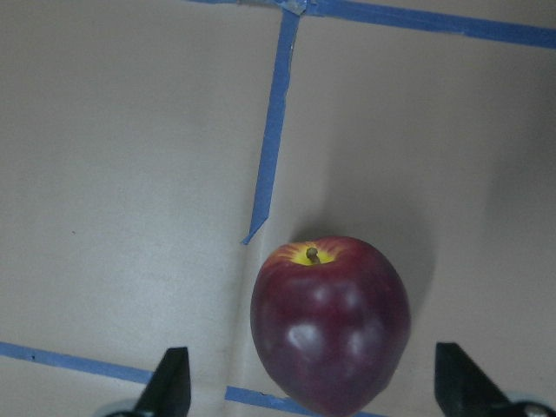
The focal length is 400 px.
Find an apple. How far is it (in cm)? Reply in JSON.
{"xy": [329, 321], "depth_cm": 18.6}
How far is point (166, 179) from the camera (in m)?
0.24
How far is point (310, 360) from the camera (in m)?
0.19
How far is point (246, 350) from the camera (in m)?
0.26
